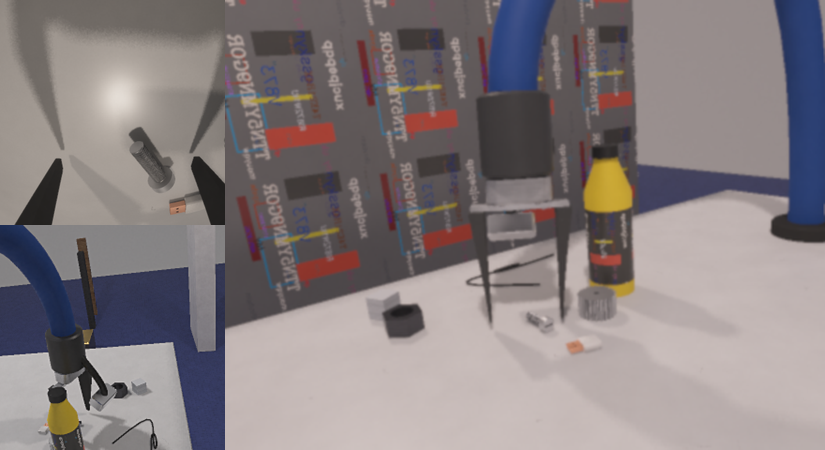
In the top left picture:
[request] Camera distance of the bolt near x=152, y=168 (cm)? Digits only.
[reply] 8.9
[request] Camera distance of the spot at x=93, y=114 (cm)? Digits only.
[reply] 8.7
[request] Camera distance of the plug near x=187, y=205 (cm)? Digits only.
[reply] 11.5
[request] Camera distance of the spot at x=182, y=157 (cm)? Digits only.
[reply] 10.0
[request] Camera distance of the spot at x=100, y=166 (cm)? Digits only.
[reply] 10.5
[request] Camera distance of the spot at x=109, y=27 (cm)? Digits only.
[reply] 6.6
